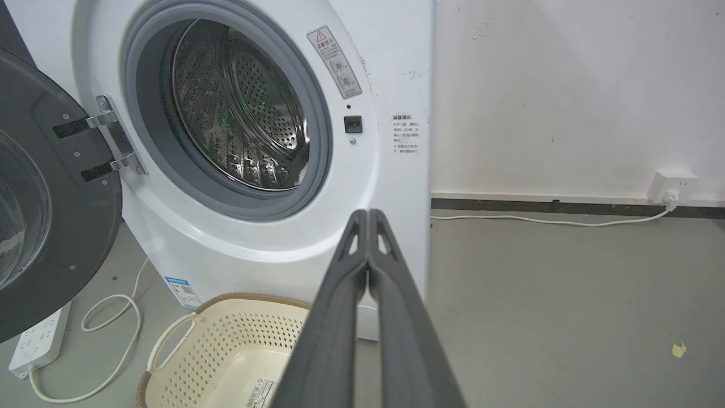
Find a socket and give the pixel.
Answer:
[674,184]

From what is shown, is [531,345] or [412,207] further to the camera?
[531,345]

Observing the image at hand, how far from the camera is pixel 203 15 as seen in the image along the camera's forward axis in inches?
12.83

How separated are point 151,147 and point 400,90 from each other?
0.43 meters

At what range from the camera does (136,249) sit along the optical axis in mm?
990

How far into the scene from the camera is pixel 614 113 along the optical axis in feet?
2.31

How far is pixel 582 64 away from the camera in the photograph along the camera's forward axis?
0.67 m

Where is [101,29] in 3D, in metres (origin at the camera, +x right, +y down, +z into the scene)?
(-0.364, -0.242, 0.368)

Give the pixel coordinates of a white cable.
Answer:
(139, 321)

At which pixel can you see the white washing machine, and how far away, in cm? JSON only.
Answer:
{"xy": [362, 192], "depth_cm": 40.0}

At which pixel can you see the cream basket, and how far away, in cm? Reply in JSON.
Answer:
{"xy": [226, 351], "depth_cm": 59.2}

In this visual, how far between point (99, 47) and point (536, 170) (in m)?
1.03

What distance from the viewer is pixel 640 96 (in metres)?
0.67

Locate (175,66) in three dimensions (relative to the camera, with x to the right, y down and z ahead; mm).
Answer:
(-308, -224, 451)

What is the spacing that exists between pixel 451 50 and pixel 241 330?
86.3 centimetres

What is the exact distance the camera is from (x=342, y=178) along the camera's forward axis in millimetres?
401

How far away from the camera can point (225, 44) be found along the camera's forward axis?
1.390ft

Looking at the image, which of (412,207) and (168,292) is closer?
(412,207)

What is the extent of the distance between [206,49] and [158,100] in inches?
4.89

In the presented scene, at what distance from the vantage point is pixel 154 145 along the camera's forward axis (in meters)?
0.46
